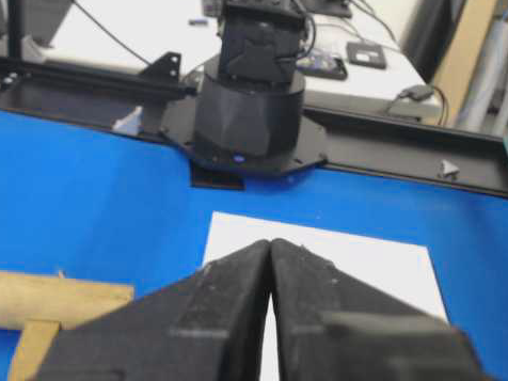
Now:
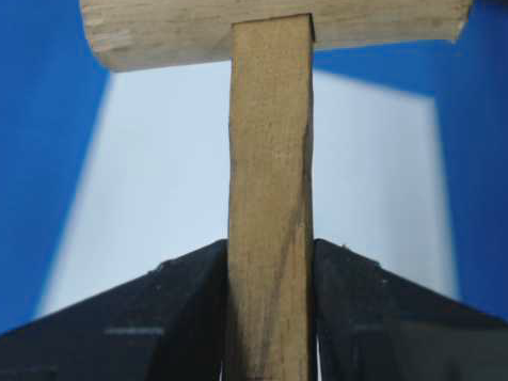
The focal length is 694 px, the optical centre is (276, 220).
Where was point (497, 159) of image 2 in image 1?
[478, 283]
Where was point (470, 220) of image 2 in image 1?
[459, 319]
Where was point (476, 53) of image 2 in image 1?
[458, 221]
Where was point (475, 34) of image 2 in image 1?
[456, 210]
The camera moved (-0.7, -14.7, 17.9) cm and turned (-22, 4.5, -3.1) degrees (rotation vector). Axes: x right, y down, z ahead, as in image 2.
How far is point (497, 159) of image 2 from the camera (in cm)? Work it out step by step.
In image 1: (478, 283)
Lens distortion: small
With the camera's turn undone = (478, 283) rotated by (22, -4.5, 3.1) degrees = (429, 22)
Parallax in y = 22 - 159 = -137 px
Pixels from centre = 22 - 220 = -198 px
Depth = (focal length * move down - pixels from centre * move ahead) / parallax = (694 * (-14.7) - (-198) * 17.9) / (-137) = (-10201.8 - (-3544.2)) / (-137) = -6657.6 / (-137) = 48.6 cm
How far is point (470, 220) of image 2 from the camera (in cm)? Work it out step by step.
In image 1: (459, 319)
Lens distortion: small
With the camera's turn undone = (459, 319) rotated by (22, -4.5, 3.1) degrees = (405, 58)
Parallax in y = 58 - 220 = -162 px
Pixels from centre = 58 - 220 = -162 px
Depth = (focal length * move down - pixels from centre * move ahead) / parallax = (694 * (-14.7) - (-162) * 17.9) / (-162) = (-10201.8 - (-2899.8)) / (-162) = -7302 / (-162) = 45.1 cm
